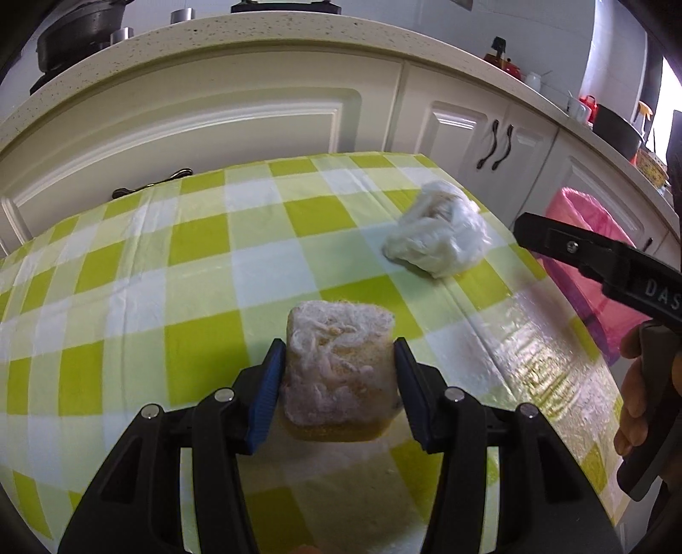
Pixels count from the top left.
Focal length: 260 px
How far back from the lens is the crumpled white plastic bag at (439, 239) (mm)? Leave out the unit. 167
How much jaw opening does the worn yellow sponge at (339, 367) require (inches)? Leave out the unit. 1.8
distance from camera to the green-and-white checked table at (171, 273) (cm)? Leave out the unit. 18.0
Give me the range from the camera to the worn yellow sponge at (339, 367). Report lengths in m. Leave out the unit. 0.103
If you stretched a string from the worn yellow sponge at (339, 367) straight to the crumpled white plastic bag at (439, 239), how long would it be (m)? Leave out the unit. 0.112
